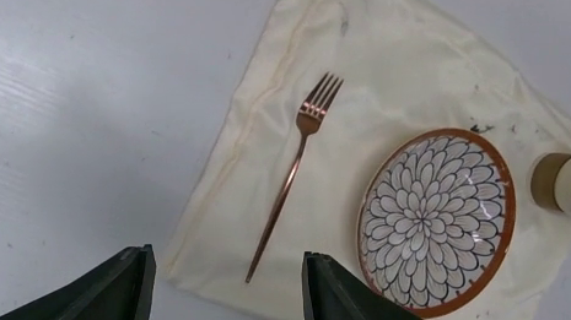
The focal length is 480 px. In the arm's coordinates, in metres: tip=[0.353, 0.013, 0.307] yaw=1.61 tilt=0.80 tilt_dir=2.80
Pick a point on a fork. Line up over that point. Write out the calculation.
Fork: pixel (313, 109)
Where the gripper would land: (121, 176)
Error right in the picture ≈ 0.178 m
Error up in the picture ≈ 0.060 m
Picture right, in the arm's axes = (cos(yaw), sin(yaw)) = (cos(1.61), sin(1.61)) = (-0.039, 0.999)
Picture up, in the arm's axes = (-sin(yaw), cos(yaw)) = (-0.999, -0.039)
Move = error right × picture right + error up × picture up = 0.178 × (-0.039, 0.999) + 0.060 × (-0.999, -0.039) = (-0.067, 0.175) m
Goal = tip + move = (0.353, 0.013) + (-0.067, 0.175) = (0.286, 0.188) m
Distance to move = √((-0.067)² + 0.175²) = 0.187 m
Lined up to begin with (within 0.02 m)? 0.187 ≥ 0.02, so no
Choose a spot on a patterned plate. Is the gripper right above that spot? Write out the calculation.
Patterned plate: pixel (436, 217)
Where the gripper would land: (121, 176)
Error right in the picture ≈ 0.338 m
Error up in the picture ≈ -0.054 m
Picture right, in the arm's axes = (cos(yaw), sin(yaw)) = (cos(1.61), sin(1.61)) = (-0.039, 0.999)
Picture up, in the arm's axes = (-sin(yaw), cos(yaw)) = (-0.999, -0.039)
Move = error right × picture right + error up × picture up = 0.338 × (-0.039, 0.999) + (-0.054) × (-0.999, -0.039) = (0.041, 0.340) m
Goal = tip + move = (0.353, 0.013) + (0.041, 0.340) = (0.394, 0.353) m
Distance to move = √(0.041² + 0.340²) = 0.342 m
Lined up (within 0.02 m)? 0.342 ≥ 0.02, so no
